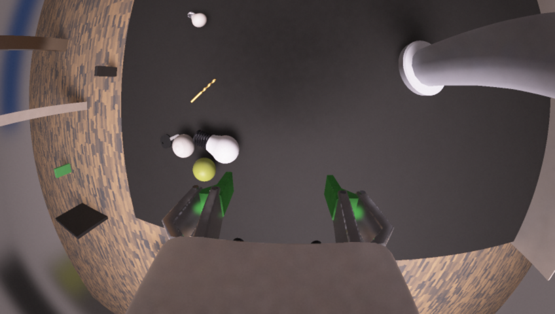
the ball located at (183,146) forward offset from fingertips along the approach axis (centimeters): 13.3
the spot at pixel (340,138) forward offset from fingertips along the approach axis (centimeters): 14.3
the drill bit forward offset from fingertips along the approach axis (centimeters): 17.5
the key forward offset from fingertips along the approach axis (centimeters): 17.2
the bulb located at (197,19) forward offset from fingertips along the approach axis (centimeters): 17.2
